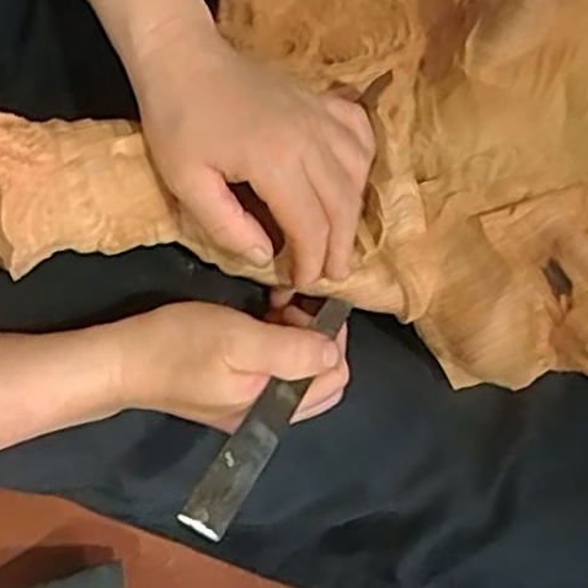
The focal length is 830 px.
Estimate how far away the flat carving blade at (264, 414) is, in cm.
38.9
